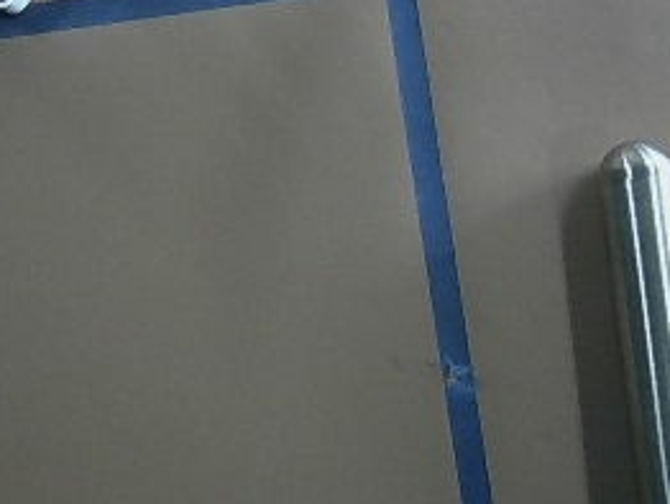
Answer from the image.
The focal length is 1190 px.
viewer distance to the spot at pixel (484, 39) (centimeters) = 37.8
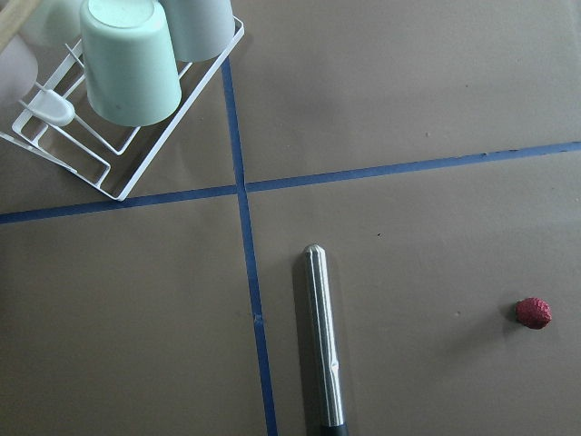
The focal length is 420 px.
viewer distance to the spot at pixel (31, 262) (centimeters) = 41.6
